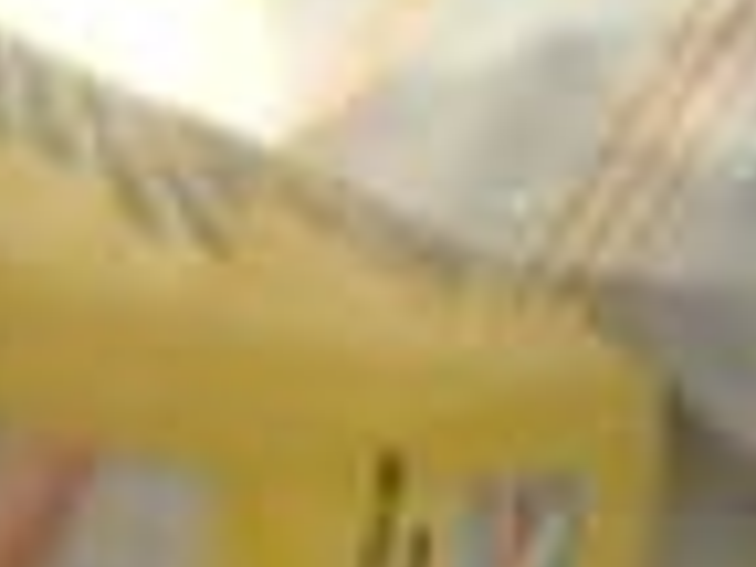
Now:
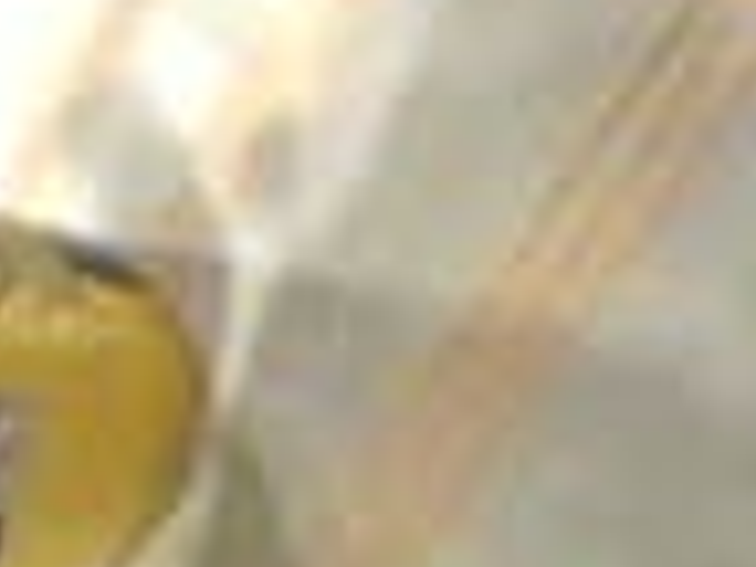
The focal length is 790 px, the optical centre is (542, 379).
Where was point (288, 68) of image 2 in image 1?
[691, 110]
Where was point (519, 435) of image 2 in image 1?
out of view
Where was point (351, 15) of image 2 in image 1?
out of view
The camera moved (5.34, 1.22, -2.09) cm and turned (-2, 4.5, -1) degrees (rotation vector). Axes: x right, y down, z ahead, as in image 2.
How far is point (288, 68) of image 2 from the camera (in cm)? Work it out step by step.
Same point in image 1: (691, 110)
Lens distortion: too large to triangulate
Depth by eye ≈ 12.0 cm
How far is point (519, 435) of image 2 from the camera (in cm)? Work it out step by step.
Same point in image 1: out of view, so can't triangulate
Depth by eye ≈ 8.7 cm
